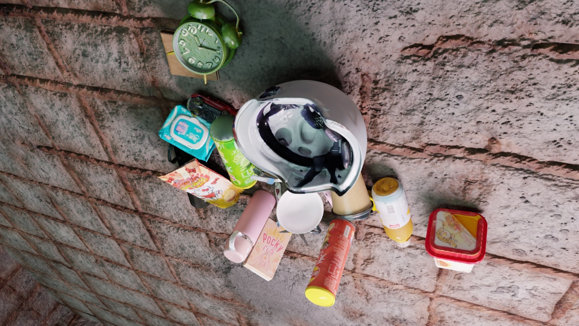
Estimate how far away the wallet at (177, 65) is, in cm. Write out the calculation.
Opposite edges: (160, 31), (217, 80)
Physical span across the view ≈ 15.5 cm
Apparent span = √((217 - 160)² + (80 - 31)²) = 75 px
Focal length ≈ 420 px
Distance from the camera = focal length · physical span / apparent span = 420 · 15.5 / 75 = 86.8 cm
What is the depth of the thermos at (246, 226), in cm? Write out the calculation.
Opposite edges: (267, 191), (231, 261)
Physical span across the view ≈ 20.0 cm
Apparent span = √((267 - 231)² + (261 - 191)²) = 79 px
Distance from the camera = focal length · physical span / apparent span = 420 · 20.0 / 79 = 106.3 cm
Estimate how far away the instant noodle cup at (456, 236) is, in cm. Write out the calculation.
Opposite edges: (456, 209), (456, 270)
Physical span across the view ≈ 13.2 cm
Apparent span = 270 - 209 = 61 px
Distance from the camera = focal length · physical span / apparent span = 420 · 13.2 / 61 = 90.9 cm
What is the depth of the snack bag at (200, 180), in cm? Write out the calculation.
Opposite edges: (173, 170), (236, 202)
Physical span across the view ≈ 17.8 cm
Apparent span = √((236 - 173)² + (202 - 170)²) = 71 px
Distance from the camera = focal length · physical span / apparent span = 420 · 17.8 / 71 = 105.3 cm
